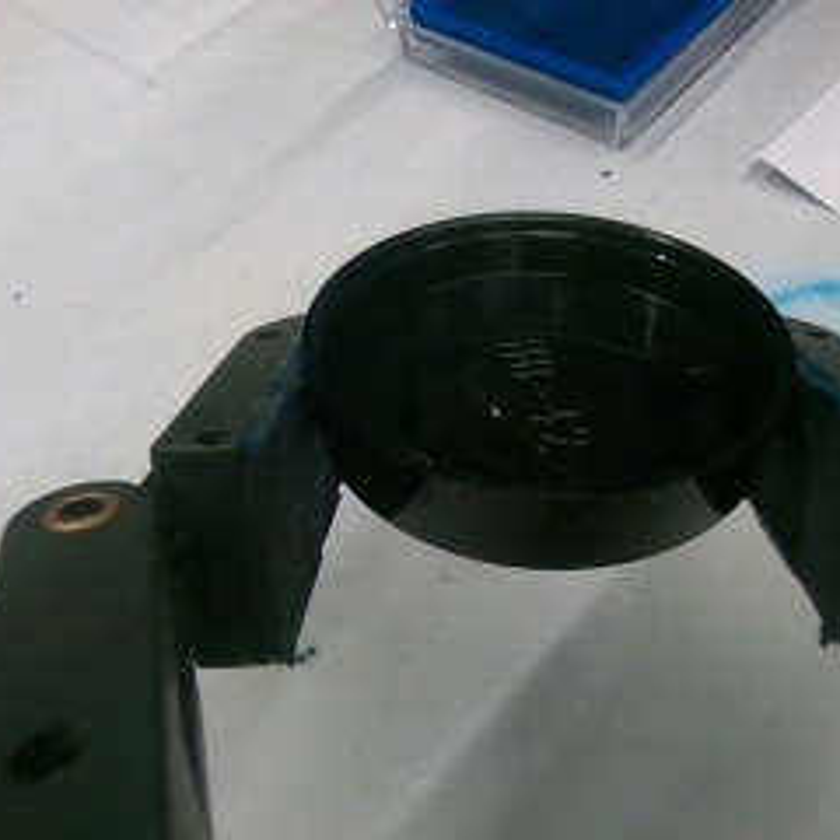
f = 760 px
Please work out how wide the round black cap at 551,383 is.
Somewhere near 5.8cm.
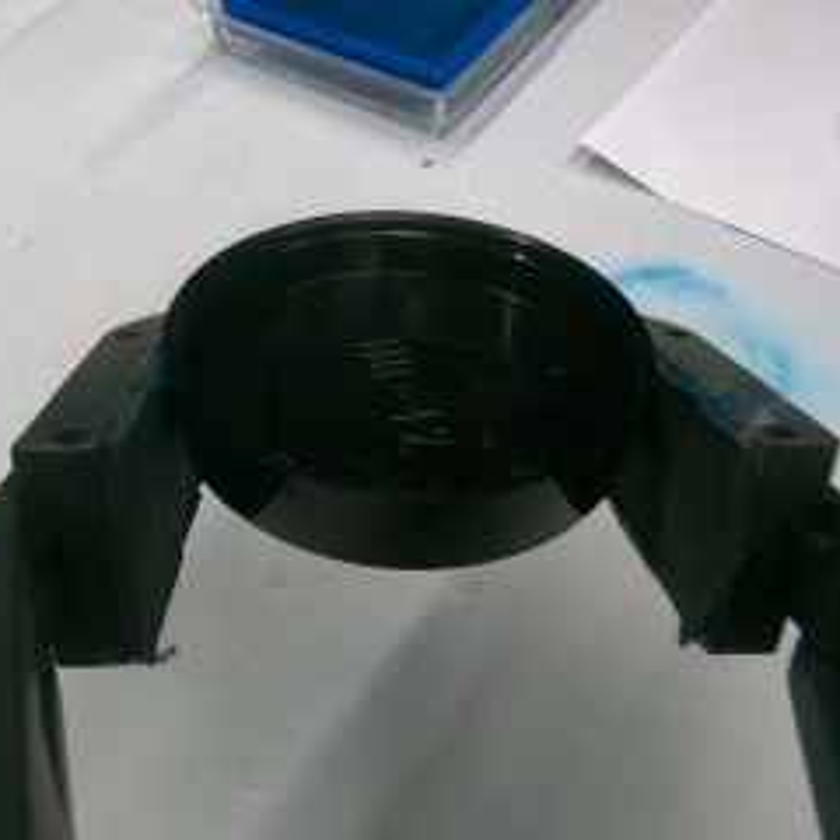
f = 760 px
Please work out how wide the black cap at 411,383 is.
Somewhere near 5.3cm.
